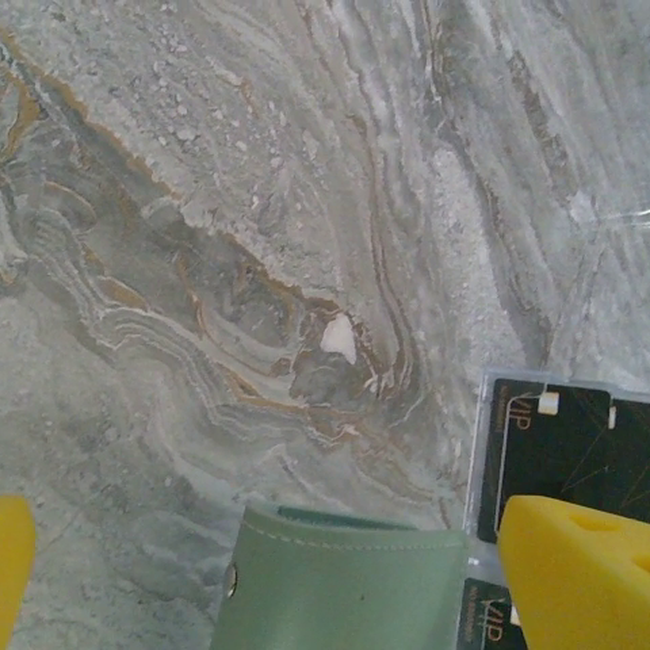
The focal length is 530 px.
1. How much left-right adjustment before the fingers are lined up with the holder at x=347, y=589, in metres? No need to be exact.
0.02 to the right
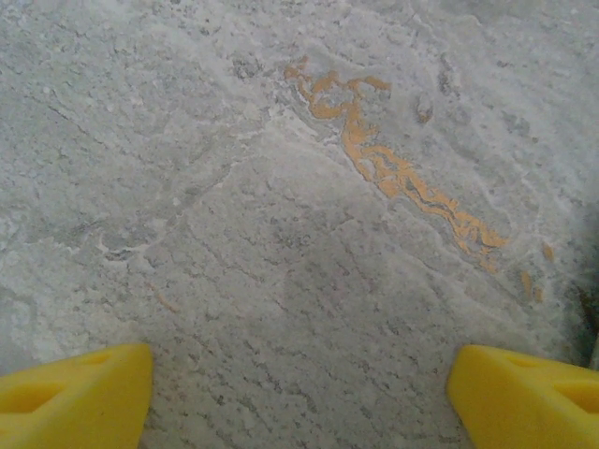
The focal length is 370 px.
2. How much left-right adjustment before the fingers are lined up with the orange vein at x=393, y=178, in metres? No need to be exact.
0.02 to the right
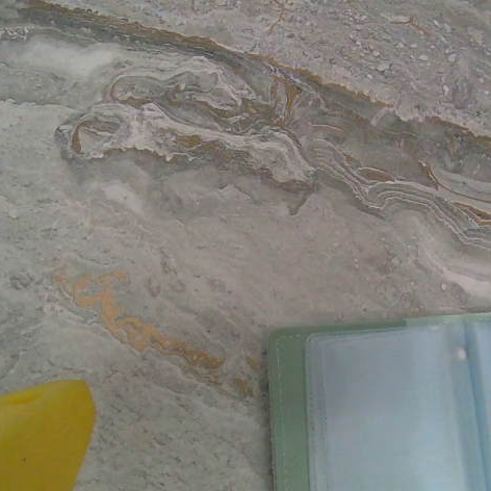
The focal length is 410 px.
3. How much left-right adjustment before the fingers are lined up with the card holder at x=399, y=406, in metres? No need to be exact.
0.04 to the right
